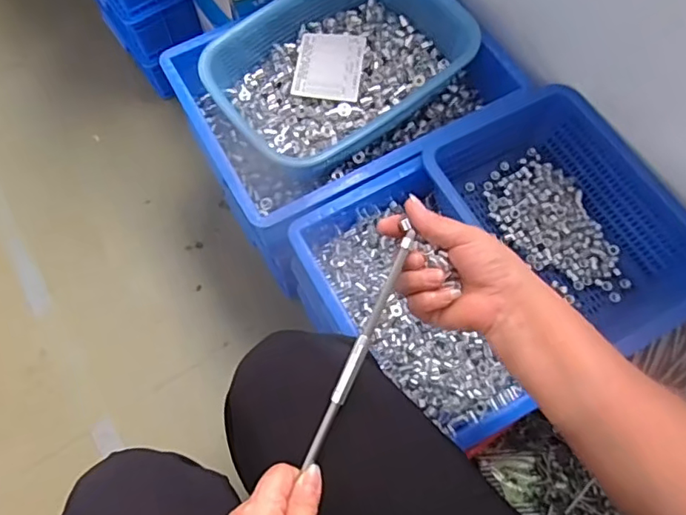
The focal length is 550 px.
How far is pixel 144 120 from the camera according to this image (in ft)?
3.516

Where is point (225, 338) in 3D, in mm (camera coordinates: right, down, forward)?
(-201, 136, 917)

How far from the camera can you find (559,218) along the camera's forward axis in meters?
0.724

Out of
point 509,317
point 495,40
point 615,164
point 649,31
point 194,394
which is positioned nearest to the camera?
point 509,317

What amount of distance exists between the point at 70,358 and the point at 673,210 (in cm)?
89.1

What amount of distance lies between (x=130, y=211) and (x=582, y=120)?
76.8 centimetres

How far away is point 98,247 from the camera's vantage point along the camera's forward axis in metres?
0.972

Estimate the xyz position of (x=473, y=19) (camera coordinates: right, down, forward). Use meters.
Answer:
(0.169, -0.314, 0.727)

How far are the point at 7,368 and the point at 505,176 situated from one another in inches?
32.89

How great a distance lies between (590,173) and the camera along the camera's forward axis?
28.54 inches

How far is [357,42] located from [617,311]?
49.3 centimetres

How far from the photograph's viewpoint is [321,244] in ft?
2.284

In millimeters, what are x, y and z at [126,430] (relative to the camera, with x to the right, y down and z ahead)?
(-345, 274, 853)

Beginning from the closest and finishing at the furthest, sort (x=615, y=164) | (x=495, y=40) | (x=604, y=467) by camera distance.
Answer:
(x=604, y=467) < (x=615, y=164) < (x=495, y=40)

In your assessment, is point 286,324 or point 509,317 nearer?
point 509,317

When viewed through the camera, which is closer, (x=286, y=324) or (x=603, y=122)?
(x=603, y=122)

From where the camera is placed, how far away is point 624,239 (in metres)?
0.717

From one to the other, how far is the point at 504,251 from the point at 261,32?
0.515 metres

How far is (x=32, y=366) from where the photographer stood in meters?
0.878

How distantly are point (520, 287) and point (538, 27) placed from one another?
1.476 feet

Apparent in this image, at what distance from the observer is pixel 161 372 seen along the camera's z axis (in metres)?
0.890

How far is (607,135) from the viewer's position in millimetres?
693

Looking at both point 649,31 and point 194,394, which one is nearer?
point 649,31
